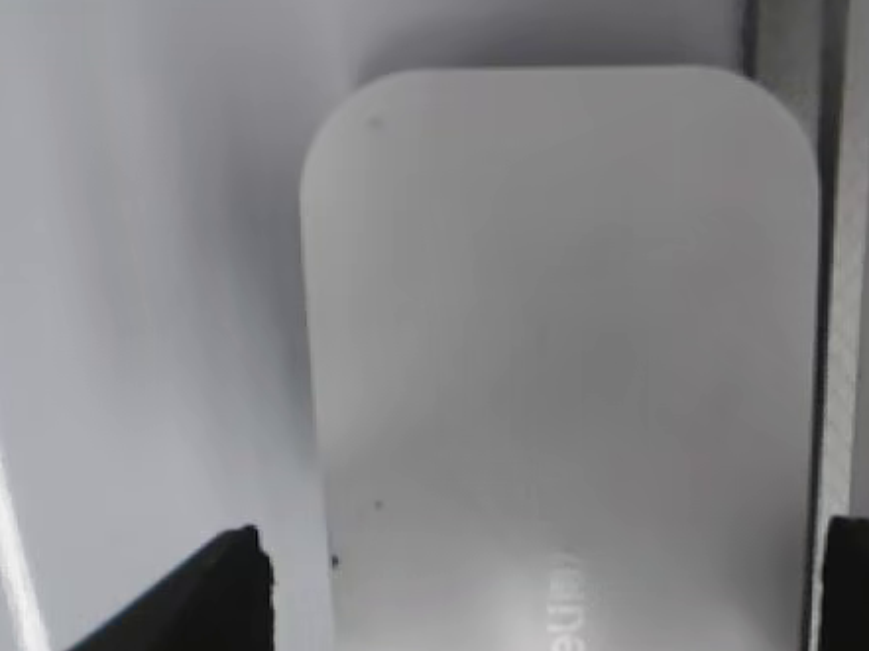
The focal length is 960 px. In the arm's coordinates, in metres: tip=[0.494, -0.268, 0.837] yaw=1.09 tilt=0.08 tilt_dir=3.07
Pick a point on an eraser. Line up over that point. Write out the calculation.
Eraser: pixel (565, 461)
Where the gripper would land: (542, 569)
Error right in the image ≈ 0.004 m
Error up in the image ≈ 0.014 m
Image right, in the arm's axes = (cos(yaw), sin(yaw)) = (cos(1.09), sin(1.09)) = (0.462, 0.887)
Image up, in the arm's axes = (-sin(yaw), cos(yaw)) = (-0.887, 0.462)
Move = error right × image right + error up × image up = 0.004 × (0.462, 0.887) + 0.014 × (-0.887, 0.462) = (-0.011, 0.010) m
Goal = tip + move = (0.494, -0.268) + (-0.011, 0.010) = (0.483, -0.258) m
Distance to move = √((-0.011)² + 0.010²) = 0.015 m
Lined up before the move (within 0.02 m)? 0.015 < 0.02, so yes
